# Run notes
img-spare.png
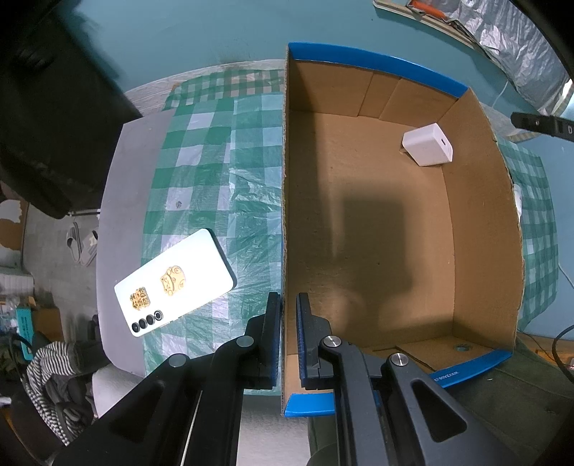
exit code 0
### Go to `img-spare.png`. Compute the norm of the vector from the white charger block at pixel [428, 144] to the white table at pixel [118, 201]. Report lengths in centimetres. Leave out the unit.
40.5

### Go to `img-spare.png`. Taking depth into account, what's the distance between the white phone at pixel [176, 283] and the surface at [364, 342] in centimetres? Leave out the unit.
21.6

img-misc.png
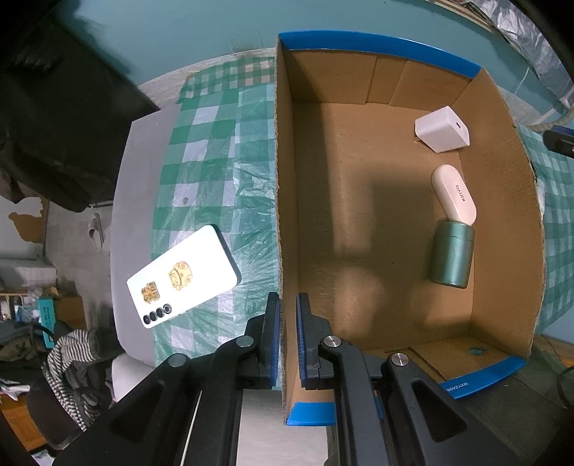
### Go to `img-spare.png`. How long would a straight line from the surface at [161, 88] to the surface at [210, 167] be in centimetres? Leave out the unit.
83.2

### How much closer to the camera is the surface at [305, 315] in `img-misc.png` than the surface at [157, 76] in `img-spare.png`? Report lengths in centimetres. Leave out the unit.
49.7

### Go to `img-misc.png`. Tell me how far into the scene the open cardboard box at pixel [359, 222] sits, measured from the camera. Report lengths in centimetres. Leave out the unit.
21.5

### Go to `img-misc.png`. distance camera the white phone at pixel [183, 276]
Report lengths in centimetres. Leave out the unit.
23.1

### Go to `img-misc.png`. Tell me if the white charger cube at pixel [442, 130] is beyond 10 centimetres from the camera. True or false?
true

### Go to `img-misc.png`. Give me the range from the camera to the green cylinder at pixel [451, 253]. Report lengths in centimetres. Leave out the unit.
16.7

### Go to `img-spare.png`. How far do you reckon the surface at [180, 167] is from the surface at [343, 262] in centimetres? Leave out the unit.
22.6

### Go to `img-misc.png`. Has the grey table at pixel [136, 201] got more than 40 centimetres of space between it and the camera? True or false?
false

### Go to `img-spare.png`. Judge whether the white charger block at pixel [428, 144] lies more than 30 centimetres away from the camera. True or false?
false

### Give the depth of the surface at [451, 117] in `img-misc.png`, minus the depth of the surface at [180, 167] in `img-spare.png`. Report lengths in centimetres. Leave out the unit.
-9.7

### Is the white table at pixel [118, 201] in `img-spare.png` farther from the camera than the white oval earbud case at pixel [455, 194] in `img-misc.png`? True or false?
true

